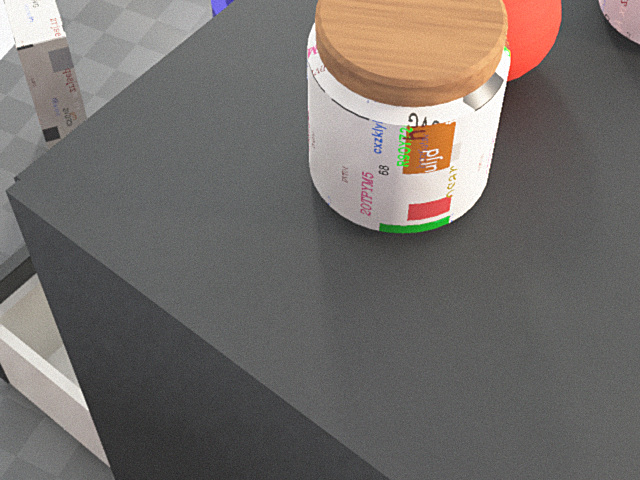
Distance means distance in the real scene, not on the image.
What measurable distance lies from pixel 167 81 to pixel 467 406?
22.4 centimetres

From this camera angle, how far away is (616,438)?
0.45 metres

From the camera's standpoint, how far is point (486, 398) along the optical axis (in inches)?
17.91

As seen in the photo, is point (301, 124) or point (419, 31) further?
point (301, 124)

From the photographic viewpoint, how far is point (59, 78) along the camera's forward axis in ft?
2.90

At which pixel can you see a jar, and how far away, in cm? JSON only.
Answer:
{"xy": [404, 107], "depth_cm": 43.5}

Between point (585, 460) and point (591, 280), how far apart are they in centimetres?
8.5

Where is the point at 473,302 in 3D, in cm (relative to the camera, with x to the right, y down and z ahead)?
(6.6, 2.7, 48.1)

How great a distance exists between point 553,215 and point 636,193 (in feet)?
0.14

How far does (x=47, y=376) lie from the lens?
0.78 m

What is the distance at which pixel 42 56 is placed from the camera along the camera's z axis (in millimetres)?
859

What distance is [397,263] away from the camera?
493mm

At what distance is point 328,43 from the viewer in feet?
1.43

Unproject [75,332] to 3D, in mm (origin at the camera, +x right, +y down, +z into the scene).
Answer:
(-131, 50, 599)

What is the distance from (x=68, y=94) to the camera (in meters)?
0.90

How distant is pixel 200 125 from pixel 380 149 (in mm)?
122

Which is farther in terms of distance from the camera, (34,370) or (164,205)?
(34,370)

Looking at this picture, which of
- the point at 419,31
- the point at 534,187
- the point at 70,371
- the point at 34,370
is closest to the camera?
the point at 419,31
